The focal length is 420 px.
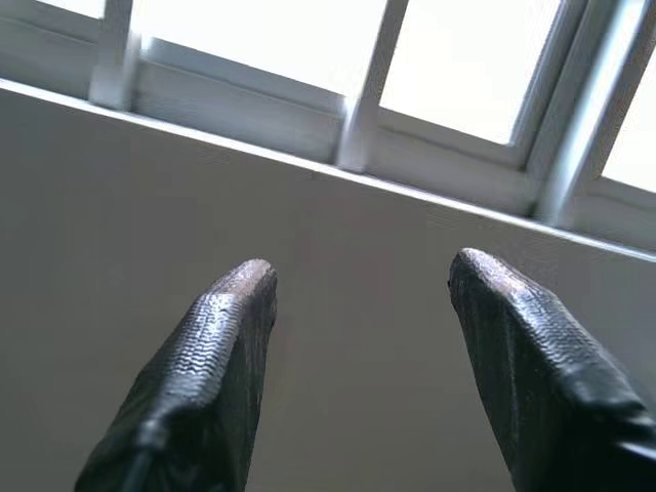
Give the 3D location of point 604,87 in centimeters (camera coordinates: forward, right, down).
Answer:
(33.2, 22.2, -12.1)

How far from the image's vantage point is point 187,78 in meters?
0.29

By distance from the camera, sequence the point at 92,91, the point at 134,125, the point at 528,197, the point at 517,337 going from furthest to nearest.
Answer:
the point at 528,197, the point at 92,91, the point at 134,125, the point at 517,337

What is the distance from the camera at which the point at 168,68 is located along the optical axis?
28.8 cm

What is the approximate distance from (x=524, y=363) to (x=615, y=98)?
14.03 inches

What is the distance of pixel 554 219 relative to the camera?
33.8 centimetres

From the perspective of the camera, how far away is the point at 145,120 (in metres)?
0.24

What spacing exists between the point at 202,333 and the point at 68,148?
212 millimetres

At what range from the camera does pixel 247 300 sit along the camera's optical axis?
7.7 centimetres

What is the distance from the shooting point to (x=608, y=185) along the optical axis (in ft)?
1.11

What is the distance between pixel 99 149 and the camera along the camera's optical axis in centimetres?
22.7

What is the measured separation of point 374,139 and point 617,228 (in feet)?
0.73

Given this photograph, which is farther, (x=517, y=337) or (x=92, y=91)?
(x=92, y=91)

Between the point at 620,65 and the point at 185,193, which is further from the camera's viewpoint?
the point at 620,65

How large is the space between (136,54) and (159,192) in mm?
116

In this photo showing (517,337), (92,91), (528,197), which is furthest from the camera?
(528,197)

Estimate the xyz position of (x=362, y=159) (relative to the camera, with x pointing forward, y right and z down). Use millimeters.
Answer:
(314, 26, -60)

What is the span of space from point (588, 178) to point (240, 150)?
0.28 m

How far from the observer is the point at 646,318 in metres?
0.28

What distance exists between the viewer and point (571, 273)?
0.27 metres

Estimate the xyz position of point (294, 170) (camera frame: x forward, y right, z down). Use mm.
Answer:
(239, -19, -39)

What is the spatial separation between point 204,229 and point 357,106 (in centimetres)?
14.8

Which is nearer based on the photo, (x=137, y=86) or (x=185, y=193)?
(x=185, y=193)
